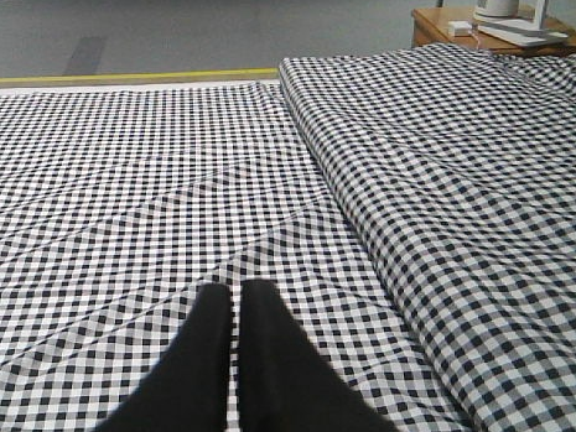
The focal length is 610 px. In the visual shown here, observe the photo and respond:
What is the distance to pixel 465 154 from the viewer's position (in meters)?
1.004

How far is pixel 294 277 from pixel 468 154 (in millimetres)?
366

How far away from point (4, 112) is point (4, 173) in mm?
327

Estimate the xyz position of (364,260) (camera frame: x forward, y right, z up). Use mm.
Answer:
(883, 108, -63)

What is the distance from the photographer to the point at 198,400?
77 millimetres

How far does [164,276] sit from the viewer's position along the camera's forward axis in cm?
84.7

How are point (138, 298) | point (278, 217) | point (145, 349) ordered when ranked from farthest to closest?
point (278, 217) > point (138, 298) > point (145, 349)

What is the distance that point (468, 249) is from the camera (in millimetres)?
770

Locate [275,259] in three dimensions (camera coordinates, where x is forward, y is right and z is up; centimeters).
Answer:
(88.7, -1.8, -6.2)

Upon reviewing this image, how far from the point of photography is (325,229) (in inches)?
37.42

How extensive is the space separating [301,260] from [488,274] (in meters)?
0.263

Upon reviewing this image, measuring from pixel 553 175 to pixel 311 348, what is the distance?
92.1cm

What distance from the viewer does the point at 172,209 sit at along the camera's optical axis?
99.5cm

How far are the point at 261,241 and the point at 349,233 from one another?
0.135m

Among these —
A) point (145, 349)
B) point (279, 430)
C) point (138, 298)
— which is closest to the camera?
point (279, 430)

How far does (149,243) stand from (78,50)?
2.952 meters

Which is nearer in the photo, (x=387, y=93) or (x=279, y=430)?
(x=279, y=430)

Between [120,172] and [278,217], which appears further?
[120,172]

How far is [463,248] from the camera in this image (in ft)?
2.524

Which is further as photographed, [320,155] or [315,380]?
[320,155]

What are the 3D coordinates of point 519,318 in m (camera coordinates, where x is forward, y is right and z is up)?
(0.665, 0.236, -0.104)

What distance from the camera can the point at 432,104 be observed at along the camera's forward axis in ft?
3.860

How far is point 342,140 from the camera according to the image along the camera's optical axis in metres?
1.060
